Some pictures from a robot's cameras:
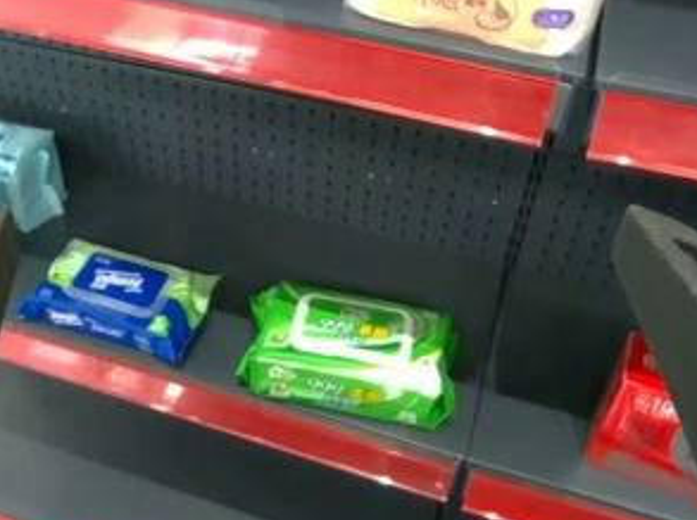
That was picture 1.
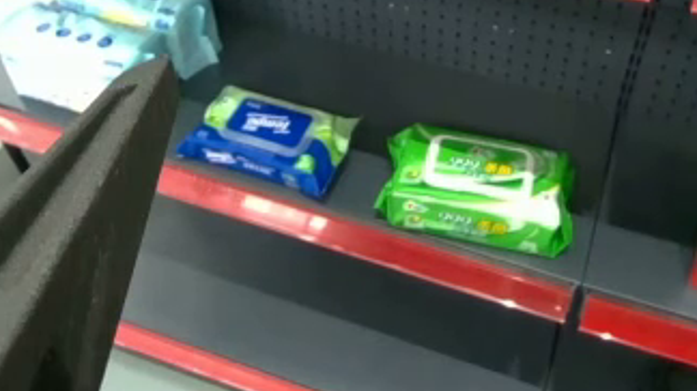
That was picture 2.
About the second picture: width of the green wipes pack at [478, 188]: 10.8 cm
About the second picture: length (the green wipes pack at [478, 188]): 17.7 cm
